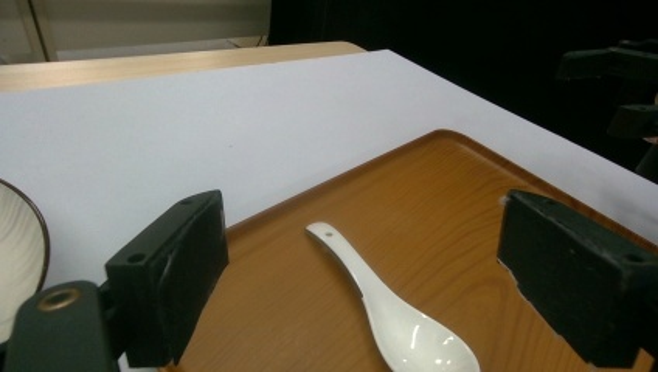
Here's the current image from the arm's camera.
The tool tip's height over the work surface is ten centimetres.
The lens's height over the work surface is eighteen centimetres.
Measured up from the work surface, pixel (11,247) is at two centimetres.
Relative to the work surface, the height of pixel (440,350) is two centimetres.
